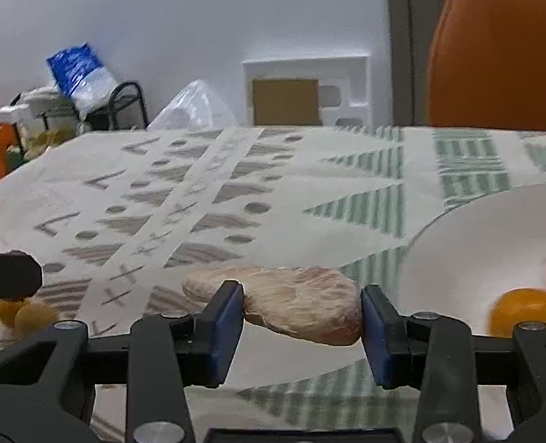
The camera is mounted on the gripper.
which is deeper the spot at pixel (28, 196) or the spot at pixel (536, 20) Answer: the spot at pixel (536, 20)
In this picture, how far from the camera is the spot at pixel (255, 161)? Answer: 45.2 cm
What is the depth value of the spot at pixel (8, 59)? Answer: 208.6 cm
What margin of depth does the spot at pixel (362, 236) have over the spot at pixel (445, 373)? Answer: 24.8 cm
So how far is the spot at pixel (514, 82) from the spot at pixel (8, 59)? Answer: 229.0 cm
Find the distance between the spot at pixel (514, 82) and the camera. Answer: 61.5 cm
